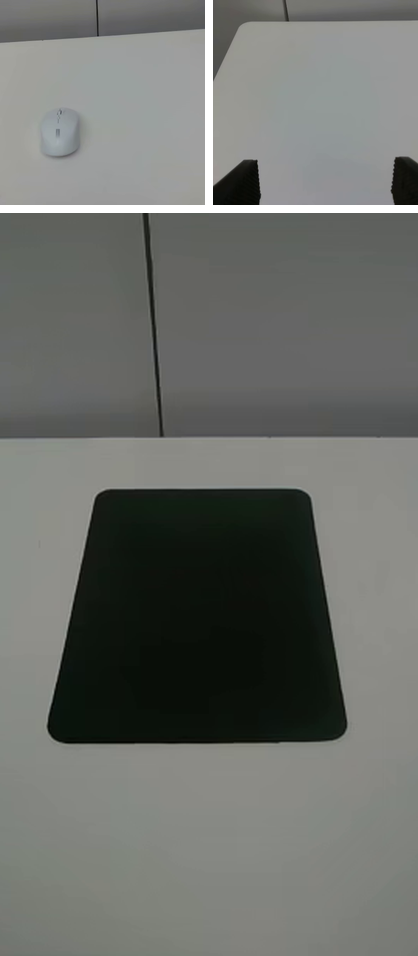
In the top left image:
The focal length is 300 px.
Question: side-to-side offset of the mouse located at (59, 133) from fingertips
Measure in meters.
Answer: Maybe 0.047m left.

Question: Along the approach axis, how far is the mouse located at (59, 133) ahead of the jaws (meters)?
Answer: That'd be 0.321m.

